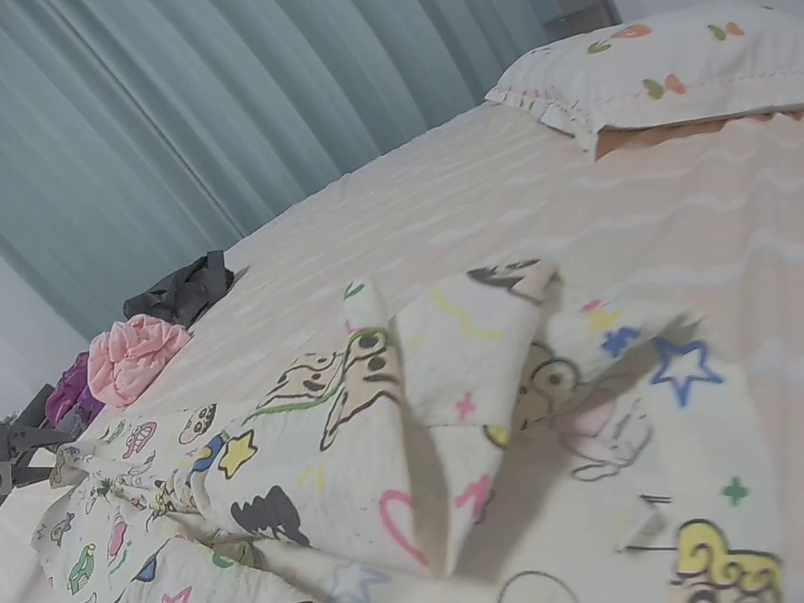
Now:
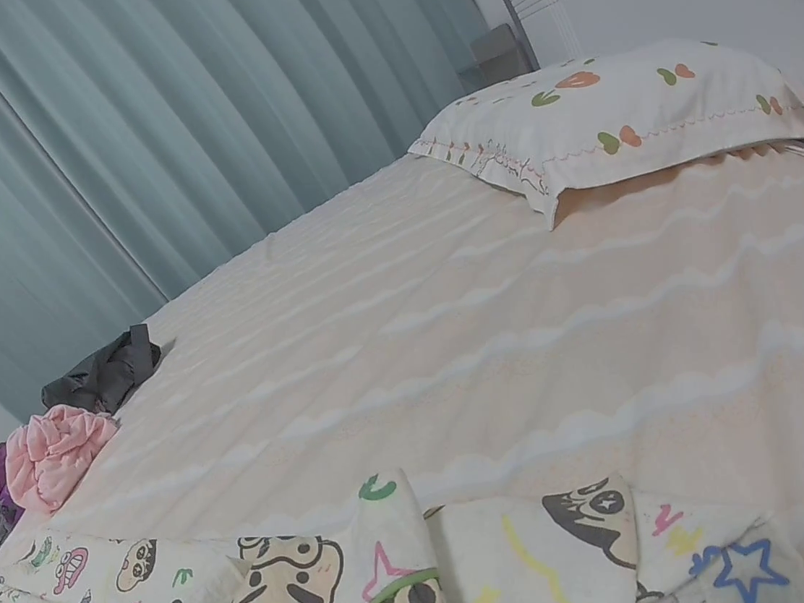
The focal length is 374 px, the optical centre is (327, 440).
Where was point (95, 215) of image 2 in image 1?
[176, 153]
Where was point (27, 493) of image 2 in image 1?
[105, 389]
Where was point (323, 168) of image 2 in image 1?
[403, 113]
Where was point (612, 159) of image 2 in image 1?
[655, 103]
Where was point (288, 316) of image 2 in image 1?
[352, 239]
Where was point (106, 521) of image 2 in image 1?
[174, 403]
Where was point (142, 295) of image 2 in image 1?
[220, 231]
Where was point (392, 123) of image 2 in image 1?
[475, 73]
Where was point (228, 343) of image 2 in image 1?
[296, 264]
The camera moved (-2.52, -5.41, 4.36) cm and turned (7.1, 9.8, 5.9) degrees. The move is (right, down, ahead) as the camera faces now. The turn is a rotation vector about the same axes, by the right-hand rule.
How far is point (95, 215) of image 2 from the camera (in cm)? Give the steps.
Match in image 1: (176, 153)
Lens distortion: too large to triangulate
Depth by eye ≈ 129.6 cm
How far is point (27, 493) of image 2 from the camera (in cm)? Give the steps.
Match in image 1: (105, 389)
Lens distortion: too large to triangulate
Depth by eye ≈ 45.5 cm
